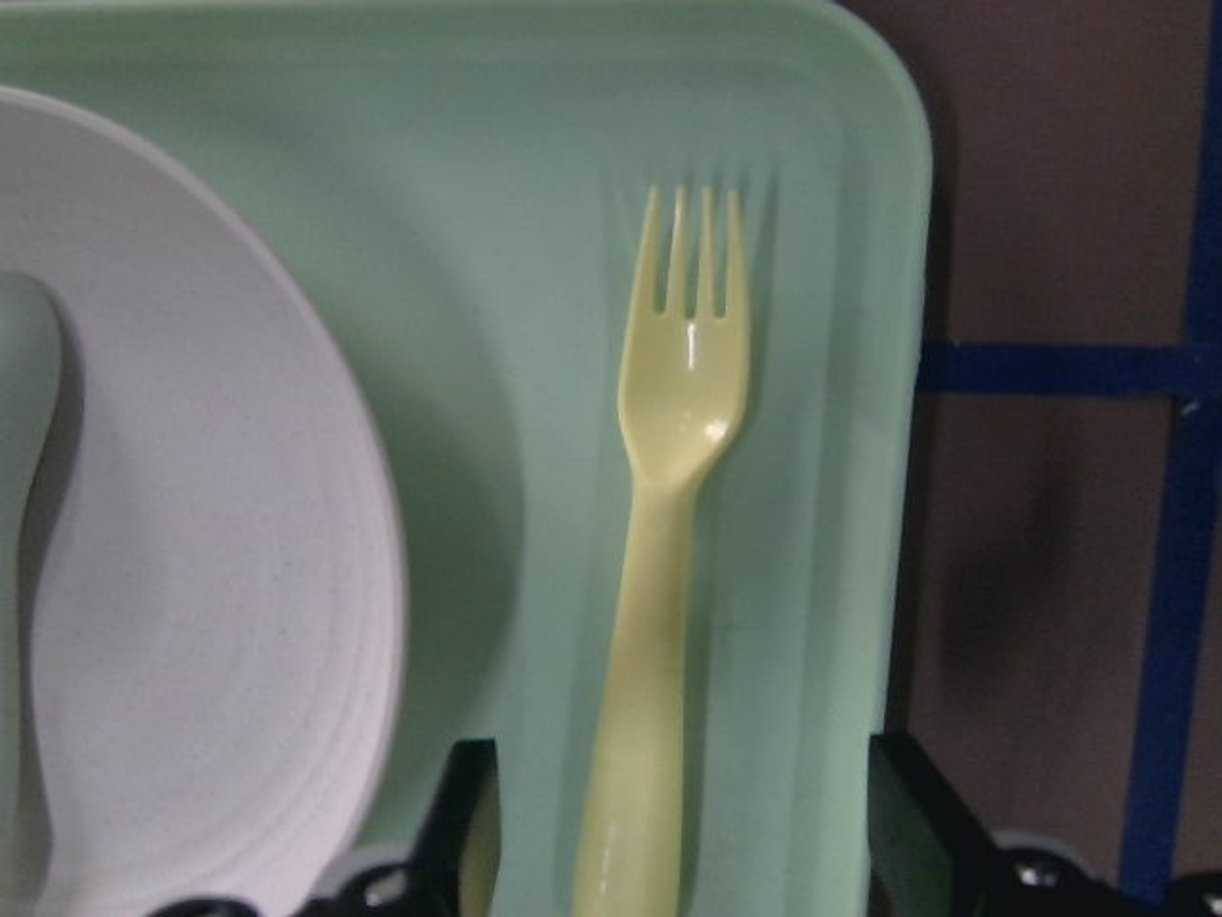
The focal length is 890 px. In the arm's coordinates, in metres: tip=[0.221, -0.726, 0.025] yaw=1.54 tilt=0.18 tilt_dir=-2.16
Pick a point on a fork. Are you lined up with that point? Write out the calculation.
Fork: pixel (684, 354)
Going straight down, the gripper lands at: (690, 743)
Gap right in the image ≈ 0.001 m
Gap up in the image ≈ 0.079 m
Image right, in the arm's axes = (cos(yaw), sin(yaw)) = (cos(1.54), sin(1.54)) = (0.031, 1.000)
Image up, in the arm's axes = (-sin(yaw), cos(yaw)) = (-1.000, 0.031)
Move = gap right × image right + gap up × image up = 0.001 × (0.031, 1.000) + 0.079 × (-1.000, 0.031) = (-0.079, 0.003) m
Goal = tip + move = (0.221, -0.726) + (-0.079, 0.003) = (0.142, -0.723) m
Length of the move = √((-0.079)² + 0.003²) = 0.079 m
Lined up (within 0.02 m)? 0.079 ≥ 0.02, so no
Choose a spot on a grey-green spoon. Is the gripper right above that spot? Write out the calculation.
Grey-green spoon: pixel (27, 314)
Going straight down, the gripper lands at: (690, 743)
Gap right in the image ≈ -0.140 m
Gap up in the image ≈ 0.093 m
Image right, in the arm's axes = (cos(yaw), sin(yaw)) = (cos(1.54), sin(1.54)) = (0.031, 1.000)
Image up, in the arm's axes = (-sin(yaw), cos(yaw)) = (-1.000, 0.031)
Move = gap right × image right + gap up × image up = -0.140 × (0.031, 1.000) + 0.093 × (-1.000, 0.031) = (-0.097, -0.137) m
Goal = tip + move = (0.221, -0.726) + (-0.097, -0.137) = (0.124, -0.863) m
Length of the move = √((-0.097)² + (-0.137)²) = 0.168 m
Lined up (within 0.02 m)? 0.168 ≥ 0.02, so no
